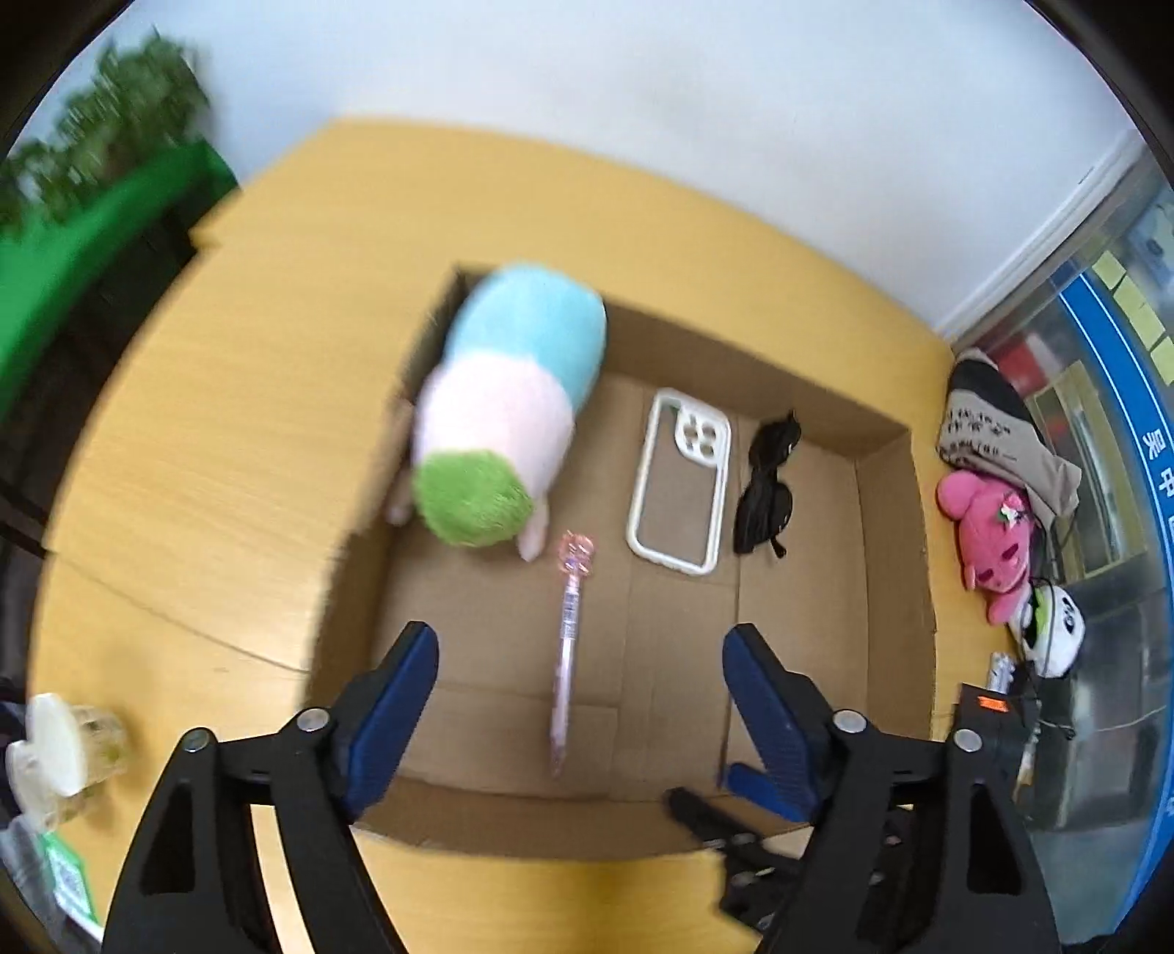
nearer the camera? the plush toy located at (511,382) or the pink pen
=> The plush toy.
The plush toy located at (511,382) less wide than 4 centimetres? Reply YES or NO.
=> NO.
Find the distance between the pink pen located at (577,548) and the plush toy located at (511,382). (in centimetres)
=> 13.0 centimetres.
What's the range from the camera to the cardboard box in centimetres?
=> 36.5 centimetres.
